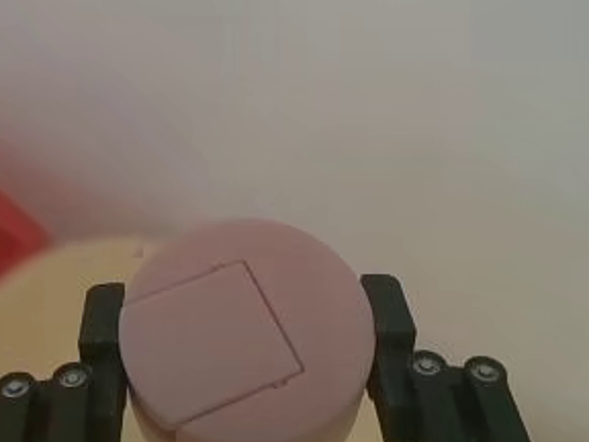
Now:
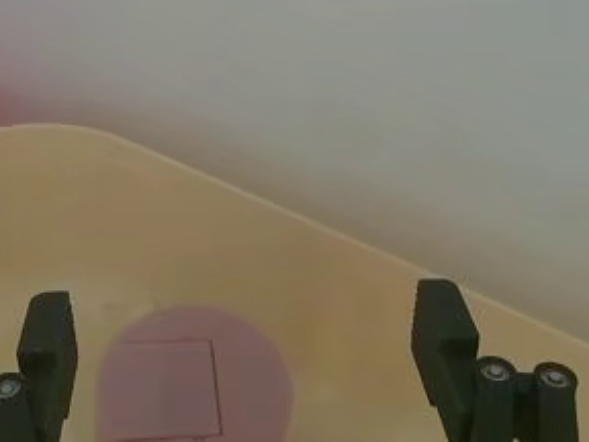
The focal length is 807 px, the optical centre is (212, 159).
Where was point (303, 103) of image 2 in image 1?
[381, 262]
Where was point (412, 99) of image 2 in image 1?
[483, 278]
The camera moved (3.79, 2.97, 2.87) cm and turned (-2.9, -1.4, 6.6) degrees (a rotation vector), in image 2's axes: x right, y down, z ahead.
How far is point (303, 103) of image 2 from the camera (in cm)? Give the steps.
Same point in image 1: (381, 262)
Lens distortion: small
Without the rotation = (381, 262) rotated by (2.9, 1.4, -6.6) degrees = (409, 200)
Disparity in x = 409 - 303 = 106 px
Pixels from centre = 409 - 212 = 197 px
Depth = (focal length · move right - pixels from centre · move ahead) / disparity = (807 · 3.79 - 197 · 2.87) / 106 = (3058.53 - 565.39) / 106 = 2493.14 / 106 = 23.5 cm
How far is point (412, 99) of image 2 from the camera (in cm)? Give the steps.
Same point in image 1: (483, 278)
Lens distortion: small
Without the rotation = (483, 278) rotated by (2.9, 1.4, -6.6) degrees = (513, 204)
Disparity in y = 204 - 99 = 105 px
Pixels from centre = 204 - 159 = 45 px
Depth = (focal length · move down - pixels from centre · move ahead) / disparity = (807 · 2.97 - 45 · 2.87) / 105 = (2396.79 - 129.15) / 105 = 2267.64 / 105 = 21.6 cm
